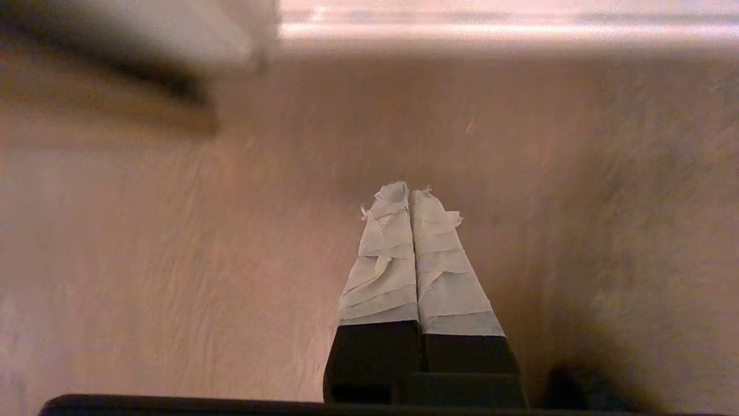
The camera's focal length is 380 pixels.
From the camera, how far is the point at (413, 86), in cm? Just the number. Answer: 61.2
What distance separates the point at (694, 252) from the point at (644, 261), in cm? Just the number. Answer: 9.5
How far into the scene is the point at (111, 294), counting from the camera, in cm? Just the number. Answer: 64.3
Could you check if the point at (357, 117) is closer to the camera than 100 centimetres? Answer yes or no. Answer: yes
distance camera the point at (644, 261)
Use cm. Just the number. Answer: 66.7
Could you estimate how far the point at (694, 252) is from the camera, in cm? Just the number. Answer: 67.0
